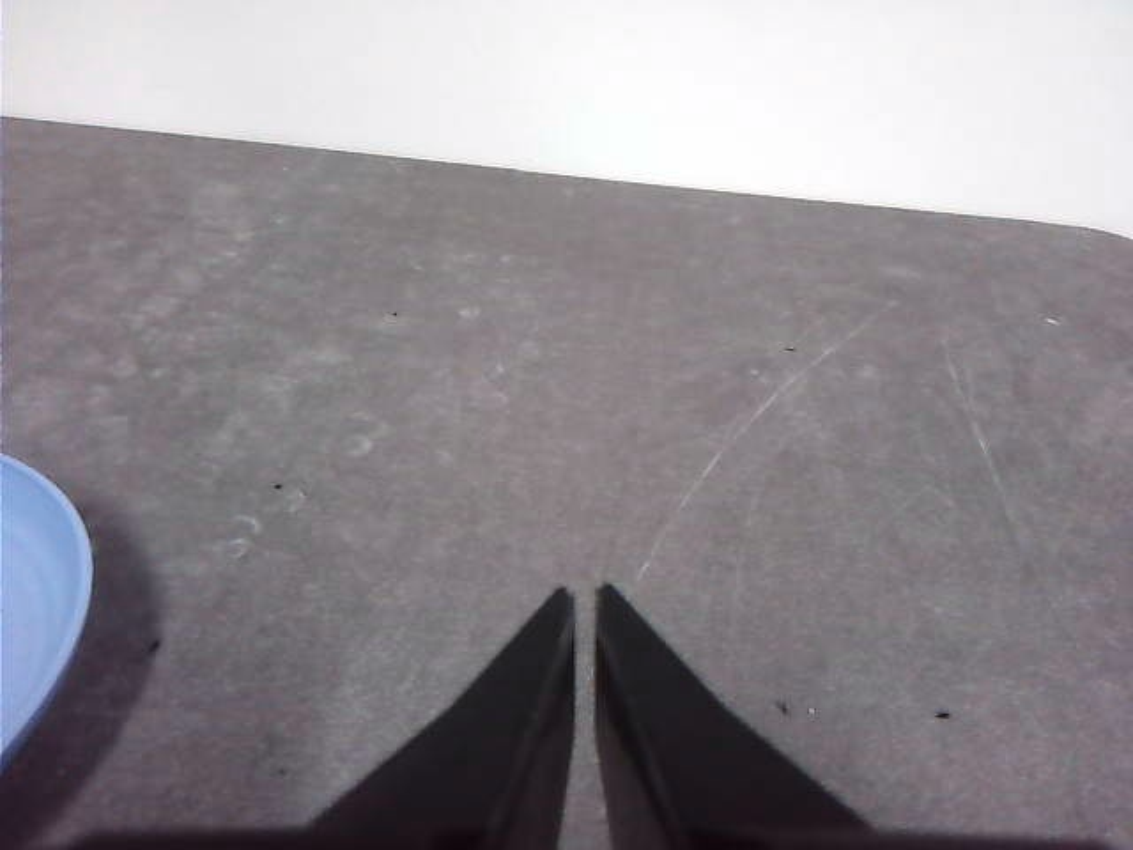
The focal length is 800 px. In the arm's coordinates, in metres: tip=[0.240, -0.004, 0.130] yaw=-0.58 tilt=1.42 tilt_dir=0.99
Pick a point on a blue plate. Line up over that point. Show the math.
Blue plate: pixel (34, 604)
Where the gripper would land: below the picture
Gap right in the picture ~ -0.168 m
Gap up in the picture ~ 0.096 m
Picture right, in the arm's axes = (cos(yaw), sin(yaw)) = (cos(-0.58), sin(-0.58)) = (0.836, -0.548)
Picture up, in the arm's axes = (-sin(yaw), cos(yaw)) = (0.548, 0.836)
Move = gap right * picture right + gap up * picture up = -0.168 * (0.836, -0.548) + 0.096 * (0.548, 0.836) = (-0.088, 0.172) m
New position = tip + move = (0.240, -0.004) + (-0.088, 0.172) = (0.152, 0.168) m
Distance to move = sqrt((-0.088)**2 + 0.172**2) = 0.193 m
Lined up before moving (within 0.02 m)? 0.193 >= 0.02, so no
